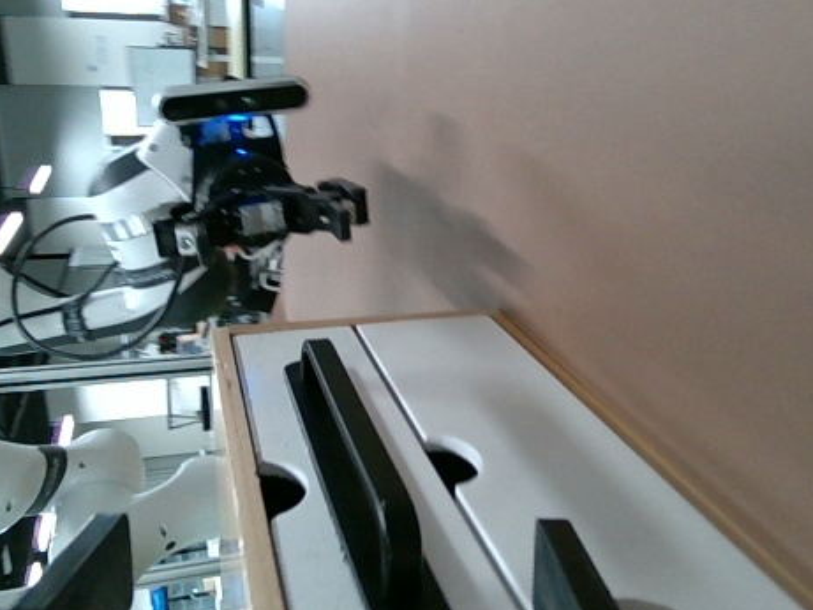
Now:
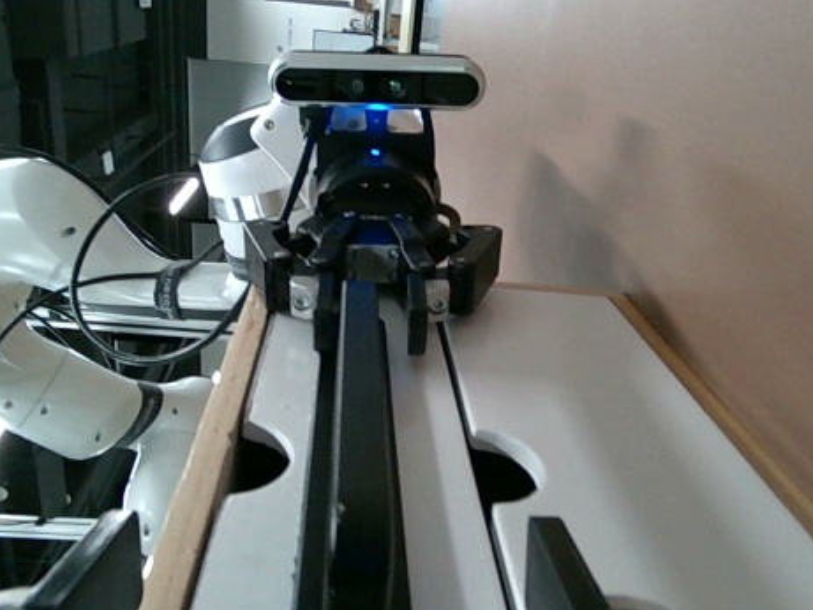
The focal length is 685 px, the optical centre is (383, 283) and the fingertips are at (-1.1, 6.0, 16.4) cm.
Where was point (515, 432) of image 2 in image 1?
[452, 433]
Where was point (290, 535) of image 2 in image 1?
[329, 533]
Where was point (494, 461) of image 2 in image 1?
[443, 457]
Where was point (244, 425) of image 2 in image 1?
[259, 465]
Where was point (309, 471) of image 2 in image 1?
[325, 488]
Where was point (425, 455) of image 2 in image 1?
[398, 461]
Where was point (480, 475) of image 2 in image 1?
[439, 468]
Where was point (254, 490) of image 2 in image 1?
[291, 510]
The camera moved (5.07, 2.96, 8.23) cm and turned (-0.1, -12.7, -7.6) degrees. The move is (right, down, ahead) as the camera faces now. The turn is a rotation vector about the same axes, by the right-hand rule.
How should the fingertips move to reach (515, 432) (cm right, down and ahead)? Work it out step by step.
Same point in image 1: (452, 433)
Lens distortion: small
Without the rotation = (452, 433) rotated by (0.1, 12.7, 7.6) degrees = (589, 457)
Disparity in x = 589 - 515 = 74 px
Pixels from centre = 589 - 383 = 206 px
Depth = (focal length * move right - pixels from centre * move ahead) / disparity = (685 * 5.07 - 206 * 8.23) / 74 = (3472.95 - 1695.38) / 74 = 1777.57 / 74 = 24.0 cm
Right of the camera = (x - centre x) * depth / focal length = (515 - 383) * 24.0 / 685 = 4.6 cm
Down from the camera = (y - centre y) * depth / focal length = (432 - 283) * 24.0 / 685 = 5.2 cm
From the fingertips = (right, down, depth) - fingertips = (4.6, 5.2, 24.0) - (-1.1, 6.0, 16.4) = (5.7, -0.8, 7.6) cm
Would closing now pinch that exact spot? no
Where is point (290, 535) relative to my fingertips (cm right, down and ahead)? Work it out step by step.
Same point in image 1: (329, 533)
Lens distortion: small
Without the rotation = (329, 533) rotated by (0.1, 12.7, 7.6) degrees = (448, 533)
Disparity in x = 448 - 290 = 158 px
Pixels from centre = 448 - 383 = 65 px
Depth = (focal length * move right - pixels from centre * move ahead) / disparity = (685 * 5.07 - 65 * 8.23) / 158 = (3472.95 - 534.95) / 158 = 2938 / 158 = 18.6 cm
Right of the camera = (x - centre x) * depth / focal length = (290 - 383) * 18.6 / 685 = -2.5 cm
Down from the camera = (y - centre y) * depth / focal length = (535 - 283) * 18.6 / 685 = 6.8 cm
From the fingertips = (right, down, depth) - fingertips = (-2.5, 6.8, 18.6) - (-1.1, 6.0, 16.4) = (-1.4, 0.8, 2.2) cm
Would closing now pinch that exact spot? no
